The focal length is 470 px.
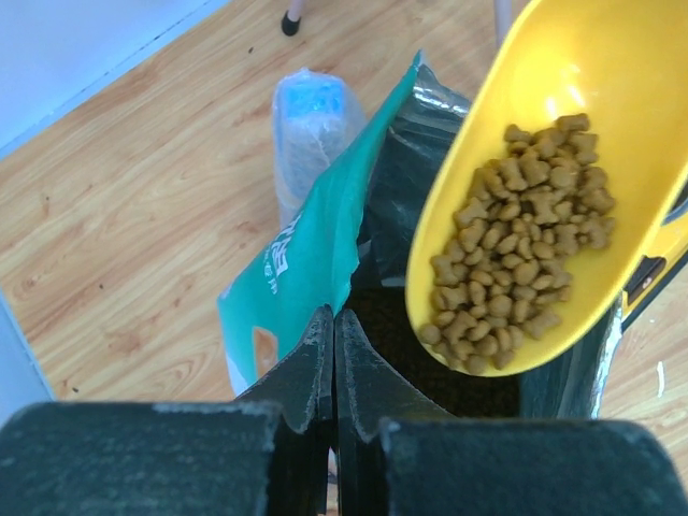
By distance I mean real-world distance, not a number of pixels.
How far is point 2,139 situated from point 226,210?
0.967 ft

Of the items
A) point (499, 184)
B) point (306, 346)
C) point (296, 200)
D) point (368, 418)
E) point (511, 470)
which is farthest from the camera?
point (296, 200)

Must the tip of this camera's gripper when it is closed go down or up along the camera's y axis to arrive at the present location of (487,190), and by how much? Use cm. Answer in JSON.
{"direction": "up", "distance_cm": 3.9}

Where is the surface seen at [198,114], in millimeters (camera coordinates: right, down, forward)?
(-165, -163, 526)

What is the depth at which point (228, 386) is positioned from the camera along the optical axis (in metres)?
0.494

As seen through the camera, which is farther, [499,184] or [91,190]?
[91,190]

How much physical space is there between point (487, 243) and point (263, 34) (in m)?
0.479

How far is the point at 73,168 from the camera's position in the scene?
1.761ft

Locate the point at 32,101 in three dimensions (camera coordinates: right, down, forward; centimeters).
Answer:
(-36.2, -18.2, 53.3)

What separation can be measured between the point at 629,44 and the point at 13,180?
629 millimetres

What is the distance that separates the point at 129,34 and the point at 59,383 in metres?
0.405

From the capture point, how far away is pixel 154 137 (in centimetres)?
52.9

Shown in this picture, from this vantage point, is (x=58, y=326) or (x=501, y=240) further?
(x=58, y=326)

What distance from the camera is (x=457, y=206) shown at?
14.2 cm

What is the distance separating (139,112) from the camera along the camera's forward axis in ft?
1.753

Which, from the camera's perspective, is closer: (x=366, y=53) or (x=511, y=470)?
(x=511, y=470)

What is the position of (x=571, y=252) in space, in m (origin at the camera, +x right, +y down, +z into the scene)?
(0.067, -0.002, 0.137)

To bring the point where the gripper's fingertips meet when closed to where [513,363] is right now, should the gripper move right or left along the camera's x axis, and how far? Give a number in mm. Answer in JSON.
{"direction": "right", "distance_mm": 52}

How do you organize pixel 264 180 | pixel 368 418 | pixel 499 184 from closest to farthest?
pixel 368 418, pixel 499 184, pixel 264 180

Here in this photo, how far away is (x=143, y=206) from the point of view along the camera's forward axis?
0.523m

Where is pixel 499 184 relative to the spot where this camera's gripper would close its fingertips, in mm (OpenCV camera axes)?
(49, -41, -10)

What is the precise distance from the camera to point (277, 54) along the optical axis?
52.2 centimetres

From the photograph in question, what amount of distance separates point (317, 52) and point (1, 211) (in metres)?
0.416

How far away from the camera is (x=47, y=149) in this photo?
0.543 metres

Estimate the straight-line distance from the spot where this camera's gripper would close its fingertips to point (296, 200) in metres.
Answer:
0.235

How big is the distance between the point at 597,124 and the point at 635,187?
0.074 feet

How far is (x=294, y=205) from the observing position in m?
0.389
